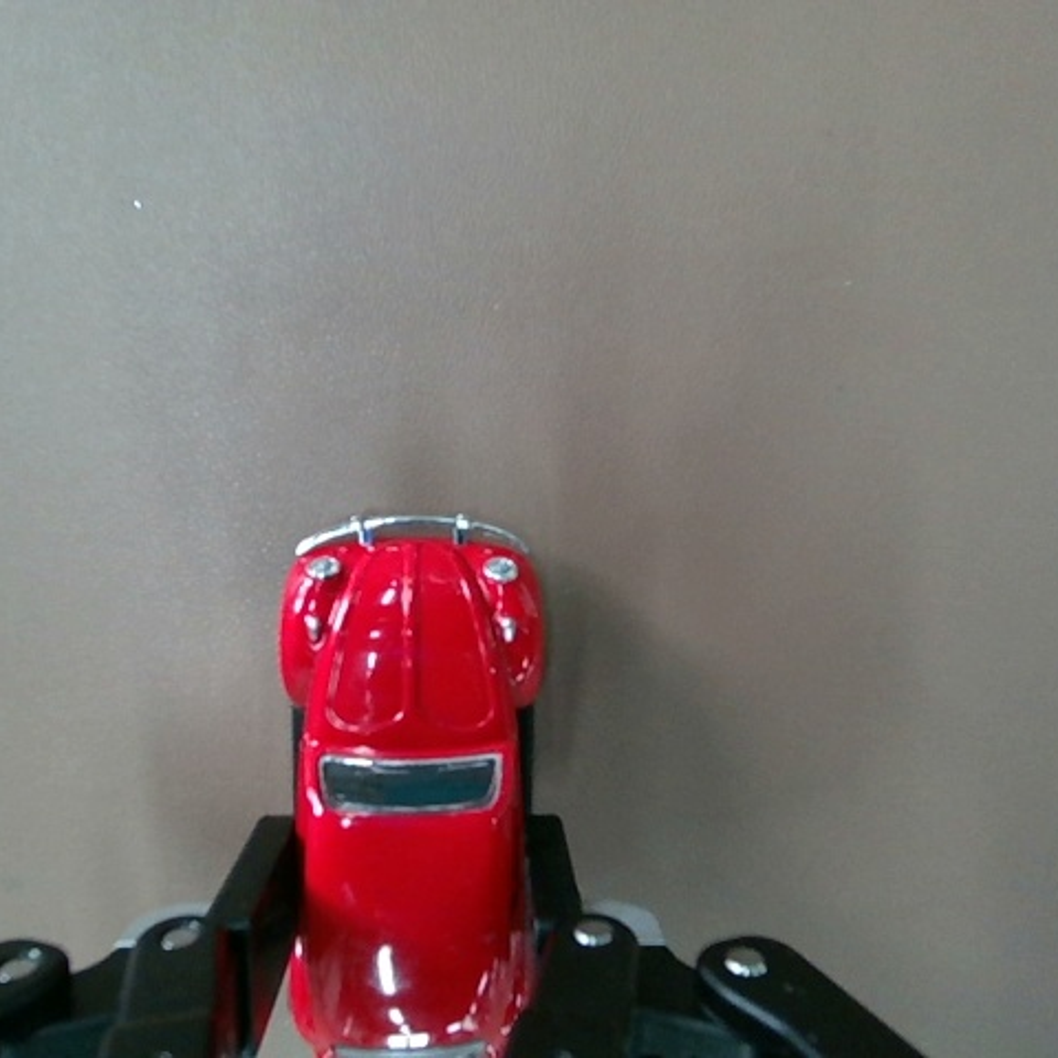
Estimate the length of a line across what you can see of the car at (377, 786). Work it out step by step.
Actual span ≈ 3.5 cm
Edge pixels: (296, 786), (525, 786)
Apparent span = 525 − 296 = 229 px
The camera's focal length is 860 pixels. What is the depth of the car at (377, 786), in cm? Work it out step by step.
Distance from the camera = focal length × actual span ÷ apparent span = 860 × 3.5 ÷ 229 = 13.1 cm
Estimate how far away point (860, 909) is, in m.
0.17
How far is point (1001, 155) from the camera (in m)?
0.16
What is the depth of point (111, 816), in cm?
16.6
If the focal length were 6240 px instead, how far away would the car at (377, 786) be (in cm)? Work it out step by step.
Distance from the camera = focal length × actual span ÷ apparent span = 6240 × 3.5 ÷ 229 = 95.4 cm
